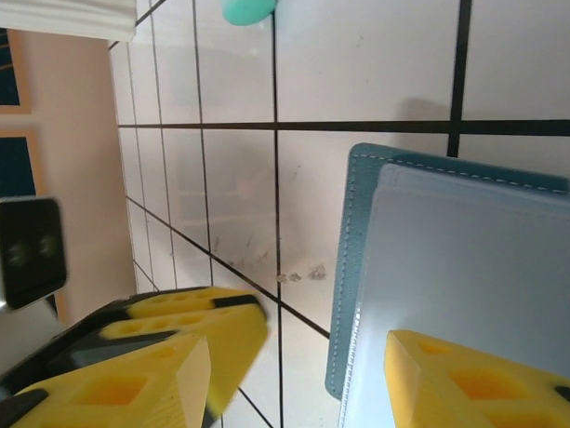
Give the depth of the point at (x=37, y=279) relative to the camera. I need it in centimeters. About 16.0 cm.
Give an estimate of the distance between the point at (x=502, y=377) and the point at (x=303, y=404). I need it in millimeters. It's about 166 mm.
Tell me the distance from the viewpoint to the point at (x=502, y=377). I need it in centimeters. The camera is 6.7 cm from the point at (x=502, y=377).
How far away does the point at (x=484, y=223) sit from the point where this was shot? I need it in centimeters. About 9.2 cm from the camera.
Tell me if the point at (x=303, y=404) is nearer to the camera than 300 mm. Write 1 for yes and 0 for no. 1
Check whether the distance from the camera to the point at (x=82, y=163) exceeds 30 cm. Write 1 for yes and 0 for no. 1
